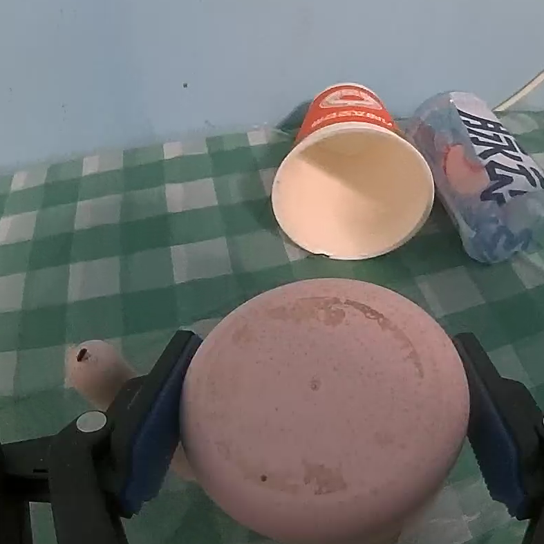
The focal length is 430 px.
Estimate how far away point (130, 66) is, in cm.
28.1
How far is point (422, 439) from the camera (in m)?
0.077
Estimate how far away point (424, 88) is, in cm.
36.6
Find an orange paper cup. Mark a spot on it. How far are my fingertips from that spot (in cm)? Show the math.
Where the fingertips would meet: pixel (321, 333), depth: about 13.1 cm
Orange paper cup: pixel (353, 191), depth: about 25.8 cm
Ahead = object depth - fingertip depth = 25.8 - 13.1 = 12.7 cm
Right of the fingertips: about 1.9 cm
Down from the fingertips: about -5.4 cm
Total distance = sqrt(ahead^2 + right^2 + down^2) = sqrt(12.7^2 + 1.9^2 + (-5.4)^2) = 13.9 cm
